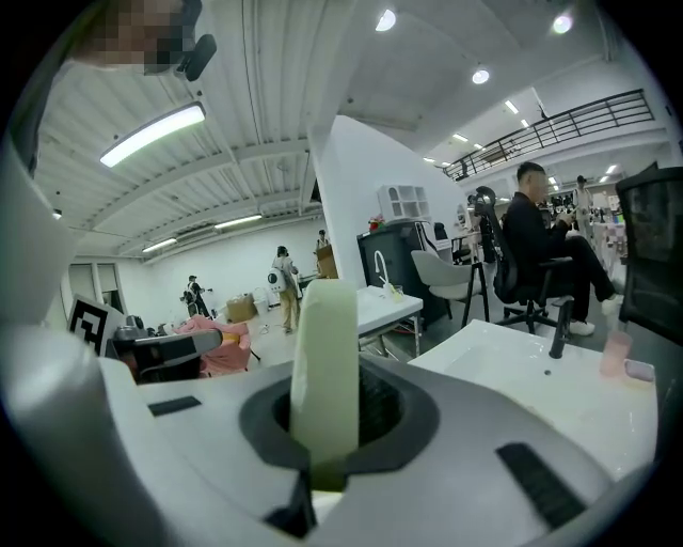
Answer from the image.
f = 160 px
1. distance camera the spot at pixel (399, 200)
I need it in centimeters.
266.6 cm
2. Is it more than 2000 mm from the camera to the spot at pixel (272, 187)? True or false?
True
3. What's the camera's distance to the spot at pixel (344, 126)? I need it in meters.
2.442 m
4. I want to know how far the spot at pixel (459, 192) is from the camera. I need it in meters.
3.597 m
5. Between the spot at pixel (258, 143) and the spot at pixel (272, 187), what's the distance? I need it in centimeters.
140.2 cm
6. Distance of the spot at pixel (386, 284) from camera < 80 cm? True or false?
False
